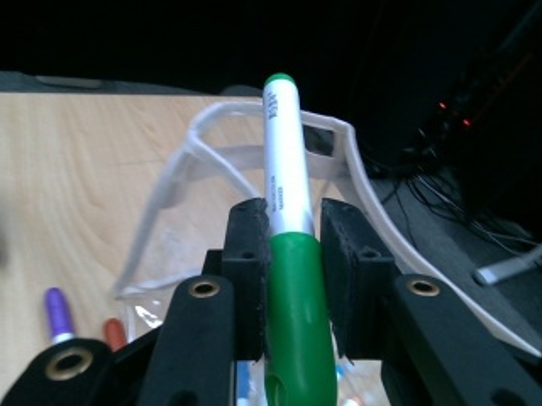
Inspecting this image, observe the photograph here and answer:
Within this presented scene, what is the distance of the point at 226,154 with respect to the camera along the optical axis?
1.043ft

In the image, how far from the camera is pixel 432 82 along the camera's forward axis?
1488 millimetres

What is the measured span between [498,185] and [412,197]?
373 millimetres

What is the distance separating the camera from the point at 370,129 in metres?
1.699

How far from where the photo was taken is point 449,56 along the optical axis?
1.423 meters

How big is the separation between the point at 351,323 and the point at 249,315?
0.021 metres

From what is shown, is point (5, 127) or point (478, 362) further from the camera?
point (5, 127)

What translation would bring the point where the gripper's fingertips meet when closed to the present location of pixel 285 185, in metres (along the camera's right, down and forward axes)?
(-0.002, -0.012, 0.005)

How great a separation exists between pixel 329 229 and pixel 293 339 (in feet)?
0.091

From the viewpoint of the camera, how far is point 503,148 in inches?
67.07

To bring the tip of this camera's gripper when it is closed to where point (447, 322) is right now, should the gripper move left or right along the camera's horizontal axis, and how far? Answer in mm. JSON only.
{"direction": "right", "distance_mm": 23}

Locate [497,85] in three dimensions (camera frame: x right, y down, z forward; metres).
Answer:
(1.093, -0.570, 1.796)

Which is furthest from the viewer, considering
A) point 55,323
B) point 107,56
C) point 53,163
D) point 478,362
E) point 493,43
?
point 493,43

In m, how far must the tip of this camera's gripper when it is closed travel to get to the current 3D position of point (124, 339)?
0.263

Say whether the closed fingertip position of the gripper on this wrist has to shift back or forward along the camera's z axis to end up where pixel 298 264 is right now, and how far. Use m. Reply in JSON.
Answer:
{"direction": "back", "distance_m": 0.020}

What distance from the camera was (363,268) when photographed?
0.074 metres

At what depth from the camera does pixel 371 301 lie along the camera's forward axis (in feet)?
0.249

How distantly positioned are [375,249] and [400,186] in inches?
75.98

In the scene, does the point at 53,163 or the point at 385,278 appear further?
the point at 53,163

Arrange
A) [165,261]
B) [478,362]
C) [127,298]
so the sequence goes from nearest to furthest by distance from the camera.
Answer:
[478,362] → [127,298] → [165,261]

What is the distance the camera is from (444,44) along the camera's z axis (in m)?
1.397

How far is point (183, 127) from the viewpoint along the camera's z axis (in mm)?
555

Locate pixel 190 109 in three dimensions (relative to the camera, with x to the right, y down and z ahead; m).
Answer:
(-0.131, -0.152, 0.594)

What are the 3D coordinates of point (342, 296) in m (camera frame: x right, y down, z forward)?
(0.016, 0.020, 0.080)

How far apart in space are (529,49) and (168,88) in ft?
5.273

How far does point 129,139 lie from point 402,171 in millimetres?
1637

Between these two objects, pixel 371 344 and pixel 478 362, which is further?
pixel 371 344
